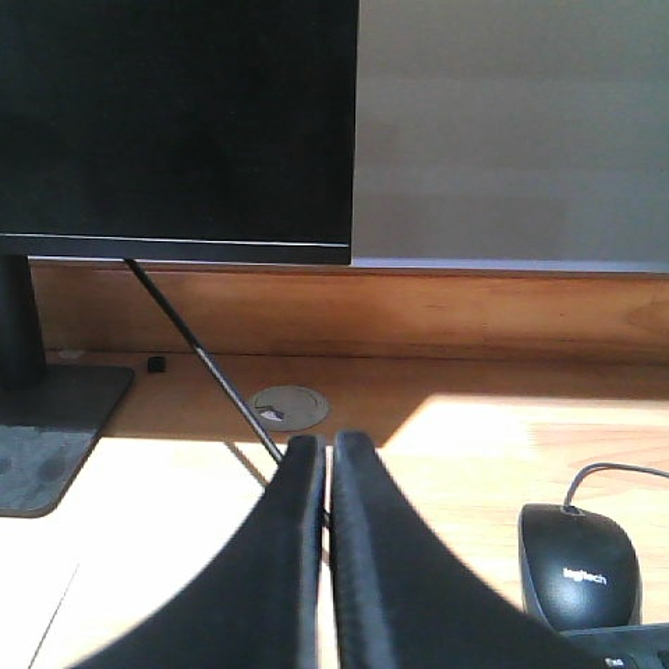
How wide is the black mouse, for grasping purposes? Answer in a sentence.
The black mouse is roughly 6cm across.
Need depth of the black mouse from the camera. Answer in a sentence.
Looking through the camera, the black mouse is about 36cm away.
